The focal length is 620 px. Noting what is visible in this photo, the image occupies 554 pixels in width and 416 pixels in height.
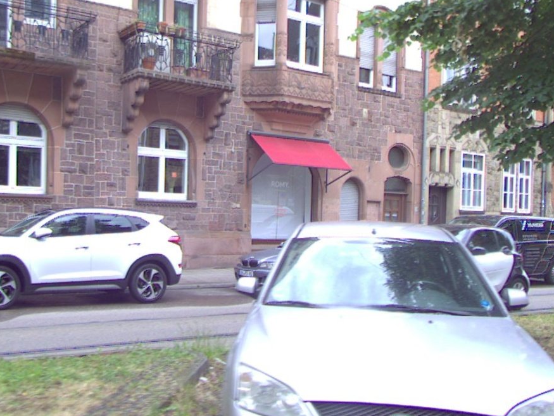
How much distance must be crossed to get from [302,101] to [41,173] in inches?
304

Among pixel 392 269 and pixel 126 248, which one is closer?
pixel 392 269

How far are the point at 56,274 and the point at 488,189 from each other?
1881 centimetres

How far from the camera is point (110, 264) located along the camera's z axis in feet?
34.7

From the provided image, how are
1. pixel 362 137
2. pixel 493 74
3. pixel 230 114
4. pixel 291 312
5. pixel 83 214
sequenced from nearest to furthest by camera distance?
pixel 291 312
pixel 493 74
pixel 83 214
pixel 230 114
pixel 362 137

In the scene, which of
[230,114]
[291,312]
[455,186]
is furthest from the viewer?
[455,186]

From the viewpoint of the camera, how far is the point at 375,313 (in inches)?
139

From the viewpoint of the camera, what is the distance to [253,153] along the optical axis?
17897mm

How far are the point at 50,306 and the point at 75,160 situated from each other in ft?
20.2

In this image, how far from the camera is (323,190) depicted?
1963cm

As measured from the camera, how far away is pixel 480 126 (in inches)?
304

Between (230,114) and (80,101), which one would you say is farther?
(230,114)

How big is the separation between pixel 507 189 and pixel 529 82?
2020cm

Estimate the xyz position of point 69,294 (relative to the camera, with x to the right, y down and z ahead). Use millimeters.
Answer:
(-3744, 1496, 10817)

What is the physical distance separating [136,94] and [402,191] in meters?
10.8

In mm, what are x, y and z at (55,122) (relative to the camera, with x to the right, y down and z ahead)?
(-5248, -1950, 14271)

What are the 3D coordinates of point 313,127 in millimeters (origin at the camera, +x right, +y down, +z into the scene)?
(1041, -2346, 19293)

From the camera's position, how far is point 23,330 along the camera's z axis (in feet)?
24.0

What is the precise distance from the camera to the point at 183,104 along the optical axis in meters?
16.4

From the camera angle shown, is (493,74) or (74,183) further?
(74,183)

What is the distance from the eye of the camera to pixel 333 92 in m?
19.8

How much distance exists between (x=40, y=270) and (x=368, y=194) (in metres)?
13.1

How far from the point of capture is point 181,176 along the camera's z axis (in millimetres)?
16713
